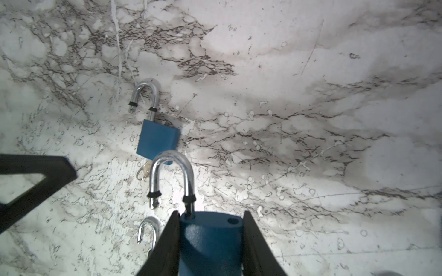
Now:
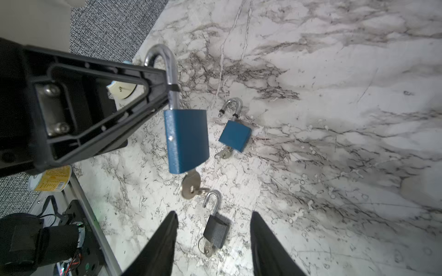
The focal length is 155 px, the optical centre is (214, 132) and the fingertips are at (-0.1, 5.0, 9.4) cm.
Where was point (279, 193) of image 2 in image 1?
[226, 204]
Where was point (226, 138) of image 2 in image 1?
[146, 148]
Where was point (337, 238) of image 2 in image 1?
[288, 240]
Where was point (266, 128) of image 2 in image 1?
[199, 122]
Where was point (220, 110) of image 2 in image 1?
[129, 102]
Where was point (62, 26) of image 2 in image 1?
out of view
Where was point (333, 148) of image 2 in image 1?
[279, 139]
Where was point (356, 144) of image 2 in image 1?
[302, 130]
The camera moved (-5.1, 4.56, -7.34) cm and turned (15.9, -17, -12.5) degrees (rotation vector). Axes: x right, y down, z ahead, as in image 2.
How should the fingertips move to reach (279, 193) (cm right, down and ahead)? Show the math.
Same point in image 1: (226, 204)
Lens distortion: small
With the camera's turn undone = (226, 204) rotated by (-15.9, 17, 12.5) degrees = (256, 280)
Shift in y = 280 - 193 = 87 px
Pixels from centre = 280 - 132 = 148 px
Depth = (focal length * move down - pixels from centre * move ahead) / shift = (155 * 4.56 - 148 * (-7.34)) / 87 = (706.8 - (-1086.32)) / 87 = 1793.12 / 87 = 20.6 cm
Right of the camera: about 8.8 cm
Down from the camera: about 7.6 cm
Offset = (right, down, depth) - fingertips = (8.8, 7.6, 20.6) - (-0.1, 5.0, 9.4) = (8.9, 2.6, 11.2) cm
If I closed now, would that point be between the fingertips? no
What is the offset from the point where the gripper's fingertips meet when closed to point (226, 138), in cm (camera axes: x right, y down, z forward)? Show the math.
Same point in image 1: (146, 148)
Lens distortion: small
With the camera's turn undone = (146, 148) rotated by (-15.9, 17, 12.5) degrees = (187, 180)
Shift in y = 180 - 138 = 42 px
Pixels from centre = 180 - 132 = 48 px
Depth = (focal length * move down - pixels from centre * move ahead) / shift = (155 * 4.56 - 48 * (-7.34)) / 42 = (706.8 - (-352.32)) / 42 = 1059.12 / 42 = 25.2 cm
Right of the camera = (x - centre x) * depth / focal length = (226 - 214) * 25.2 / 155 = 2.0 cm
Down from the camera = (y - centre y) * depth / focal length = (138 - 132) * 25.2 / 155 = 1.0 cm
Offset = (right, down, depth) - fingertips = (2.0, 1.0, 25.2) - (-0.1, 5.0, 9.4) = (2.1, -4.0, 15.8) cm
If I closed now, would that point be between the fingertips? no
